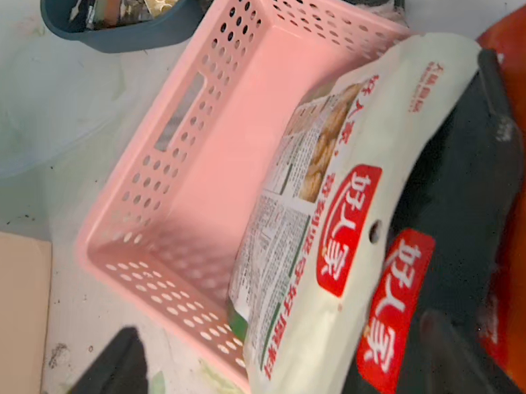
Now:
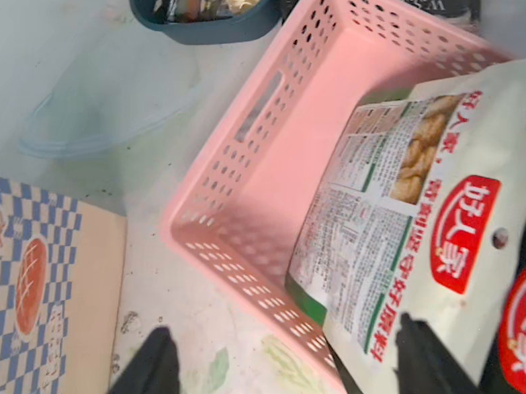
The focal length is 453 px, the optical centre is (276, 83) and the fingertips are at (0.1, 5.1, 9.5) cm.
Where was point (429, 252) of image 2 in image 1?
[317, 253]
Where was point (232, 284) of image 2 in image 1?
[154, 304]
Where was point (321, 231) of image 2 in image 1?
[248, 240]
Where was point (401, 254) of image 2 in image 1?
[298, 258]
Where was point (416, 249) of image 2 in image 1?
[308, 250]
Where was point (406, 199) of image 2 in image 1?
[309, 198]
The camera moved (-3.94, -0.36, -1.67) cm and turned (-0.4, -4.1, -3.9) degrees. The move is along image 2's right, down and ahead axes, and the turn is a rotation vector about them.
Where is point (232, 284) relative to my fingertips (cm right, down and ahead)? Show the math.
Match in image 1: (154, 304)
Lens distortion: small
Corrected for the turn = (154, 304) rotated by (0.4, 4.1, 3.9) degrees = (174, 289)
Disparity in x = 174 − 232 = -58 px
Pixels from centre = 174 − 276 = -102 px
Depth = (focal length × move right − pixels from centre × move ahead) / disparity = (453 × (-3.94) − (-102) × (-1.67)) / (-58) = (-1784.82 − 170.34) / (-58) = -1955.16 / (-58) = 33.7 cm
Right of the camera ≈ -3.3 cm
Down from the camera ≈ 13.9 cm
From the fingertips = (right, down, depth) − fingertips = (-3.3, 13.9, 33.7) − (0.1, 5.1, 9.5) = (-3.4, 8.8, 24.2) cm
Between the fingers? no
